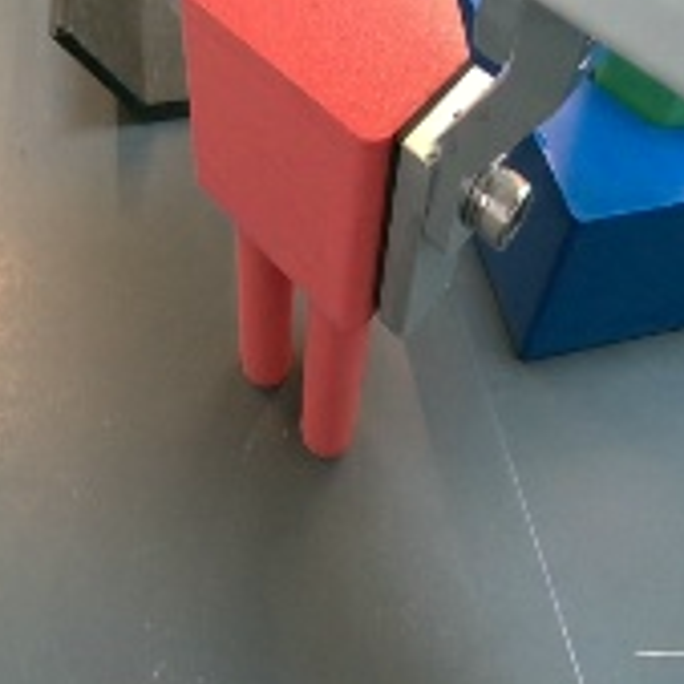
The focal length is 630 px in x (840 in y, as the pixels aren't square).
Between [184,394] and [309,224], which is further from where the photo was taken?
[184,394]

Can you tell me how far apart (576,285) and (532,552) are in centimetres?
5.8

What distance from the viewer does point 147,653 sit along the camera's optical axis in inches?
6.26

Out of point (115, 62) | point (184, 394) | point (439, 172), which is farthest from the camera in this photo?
point (115, 62)

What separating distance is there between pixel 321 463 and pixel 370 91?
95mm

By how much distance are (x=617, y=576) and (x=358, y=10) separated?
133mm

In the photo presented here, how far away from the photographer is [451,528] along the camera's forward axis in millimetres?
181

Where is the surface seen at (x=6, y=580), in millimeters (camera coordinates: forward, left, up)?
(163, 90, -48)

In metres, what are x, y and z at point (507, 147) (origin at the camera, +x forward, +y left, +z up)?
(0.109, -0.028, 0.025)

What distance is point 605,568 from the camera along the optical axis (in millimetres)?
180

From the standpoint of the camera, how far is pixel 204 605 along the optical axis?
16.6cm

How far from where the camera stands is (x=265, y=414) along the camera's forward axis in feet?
0.631

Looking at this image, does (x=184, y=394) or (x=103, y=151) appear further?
(x=103, y=151)

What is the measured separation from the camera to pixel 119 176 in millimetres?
233

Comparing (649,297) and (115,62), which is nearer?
(649,297)

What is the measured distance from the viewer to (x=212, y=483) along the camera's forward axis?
18.1 cm

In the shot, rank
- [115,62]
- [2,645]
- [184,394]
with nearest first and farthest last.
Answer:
[2,645] → [184,394] → [115,62]

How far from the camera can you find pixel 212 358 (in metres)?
0.200

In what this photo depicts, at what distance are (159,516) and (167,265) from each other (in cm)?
7.0

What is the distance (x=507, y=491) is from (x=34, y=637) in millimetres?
133

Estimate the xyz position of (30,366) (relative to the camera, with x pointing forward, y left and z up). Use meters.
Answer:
(0.192, 0.099, -0.006)

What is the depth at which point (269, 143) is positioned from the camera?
0.128 m

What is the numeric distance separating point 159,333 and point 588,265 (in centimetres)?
13.0
